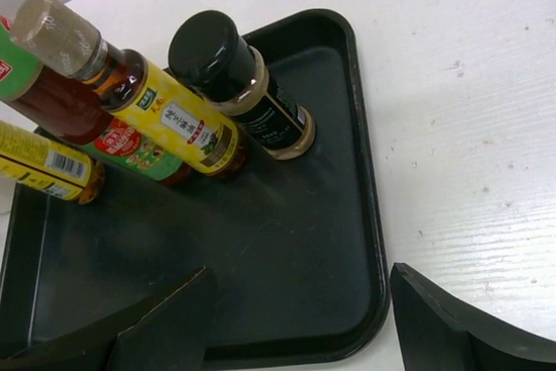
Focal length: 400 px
To center on the small dark bottle located at [211, 60], the arm must translate left.
The estimated depth of the small dark bottle located at [211, 60] from the camera is 19.1 cm.
Measured left/right from the fingertips, the slim dark yellow-labelled bottle located at [25, 158] sits 21.5 cm to the left.
Ignoring sideways offset, the slim dark yellow-labelled bottle located at [25, 158] is ahead of the fingertips along the approach axis by 15.0 cm.
